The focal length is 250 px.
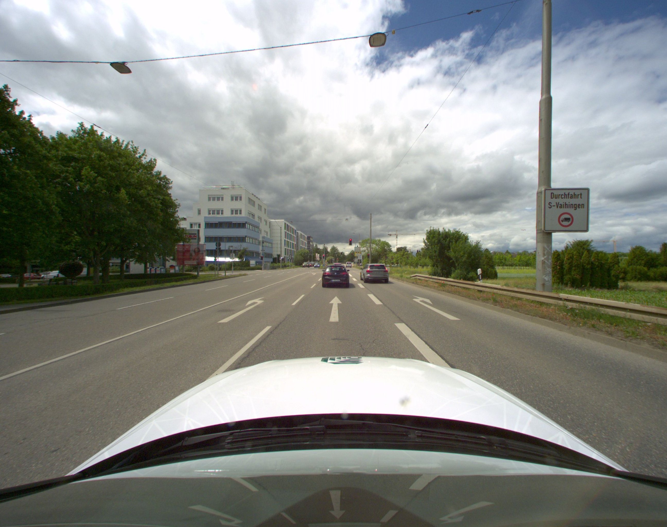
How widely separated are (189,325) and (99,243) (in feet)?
66.3

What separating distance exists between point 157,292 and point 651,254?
55.8 metres

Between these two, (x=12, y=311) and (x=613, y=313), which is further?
(x=12, y=311)

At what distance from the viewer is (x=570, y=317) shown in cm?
550

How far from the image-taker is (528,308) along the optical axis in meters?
6.67

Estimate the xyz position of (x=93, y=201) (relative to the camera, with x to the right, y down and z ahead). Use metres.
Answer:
(-16.63, -4.04, 16.97)

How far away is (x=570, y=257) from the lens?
83.5 feet

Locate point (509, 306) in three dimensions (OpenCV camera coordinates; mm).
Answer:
(4969, 1266, 7251)

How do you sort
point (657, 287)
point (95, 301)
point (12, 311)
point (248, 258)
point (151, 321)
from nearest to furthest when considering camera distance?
point (151, 321) → point (12, 311) → point (95, 301) → point (657, 287) → point (248, 258)

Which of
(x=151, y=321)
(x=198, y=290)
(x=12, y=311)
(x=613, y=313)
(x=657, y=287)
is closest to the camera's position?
(x=613, y=313)

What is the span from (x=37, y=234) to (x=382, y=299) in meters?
17.1

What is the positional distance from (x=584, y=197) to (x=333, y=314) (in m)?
7.95

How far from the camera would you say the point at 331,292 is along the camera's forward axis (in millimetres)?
12677

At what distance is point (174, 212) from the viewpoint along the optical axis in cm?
3292

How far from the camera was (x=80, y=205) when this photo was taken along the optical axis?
59.4 feet

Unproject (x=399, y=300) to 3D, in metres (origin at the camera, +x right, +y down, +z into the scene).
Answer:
(2.44, 1.51, 9.96)

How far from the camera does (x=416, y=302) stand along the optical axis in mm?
9403

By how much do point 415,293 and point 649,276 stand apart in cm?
4057

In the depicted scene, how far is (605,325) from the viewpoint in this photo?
4783 mm

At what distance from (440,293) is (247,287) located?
11663mm

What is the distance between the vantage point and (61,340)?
5223 millimetres

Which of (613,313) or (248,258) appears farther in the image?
(248,258)
